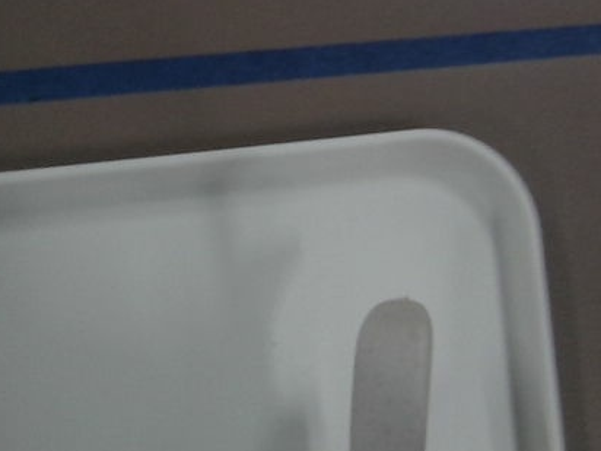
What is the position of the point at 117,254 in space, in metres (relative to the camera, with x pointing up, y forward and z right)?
(-0.008, 0.196, -0.052)

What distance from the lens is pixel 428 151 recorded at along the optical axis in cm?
19.7

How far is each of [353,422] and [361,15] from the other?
135 millimetres

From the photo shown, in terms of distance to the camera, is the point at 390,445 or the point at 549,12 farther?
the point at 549,12

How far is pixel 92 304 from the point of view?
194 millimetres

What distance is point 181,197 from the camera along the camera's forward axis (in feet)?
0.648

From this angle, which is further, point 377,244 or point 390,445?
point 377,244

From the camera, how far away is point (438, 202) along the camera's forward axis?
20.4 cm

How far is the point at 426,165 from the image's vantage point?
0.200m

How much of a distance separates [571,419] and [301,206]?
104mm

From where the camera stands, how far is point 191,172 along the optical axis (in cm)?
19.1

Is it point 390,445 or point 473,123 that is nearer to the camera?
point 390,445

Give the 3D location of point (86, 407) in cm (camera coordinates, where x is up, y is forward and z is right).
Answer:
(-5.0, 19.2, -5.9)

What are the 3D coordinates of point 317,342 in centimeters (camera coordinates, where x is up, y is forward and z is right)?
(-3.4, 19.8, 0.5)

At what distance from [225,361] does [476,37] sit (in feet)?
0.409

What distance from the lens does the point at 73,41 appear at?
200 mm

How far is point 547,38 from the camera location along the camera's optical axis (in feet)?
0.692

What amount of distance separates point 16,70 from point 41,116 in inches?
0.59

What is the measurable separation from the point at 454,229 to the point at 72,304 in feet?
0.369

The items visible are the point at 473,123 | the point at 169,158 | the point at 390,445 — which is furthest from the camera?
the point at 473,123

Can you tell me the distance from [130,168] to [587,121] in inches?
5.50

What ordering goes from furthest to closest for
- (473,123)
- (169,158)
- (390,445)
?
1. (473,123)
2. (169,158)
3. (390,445)

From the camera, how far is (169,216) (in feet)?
0.647
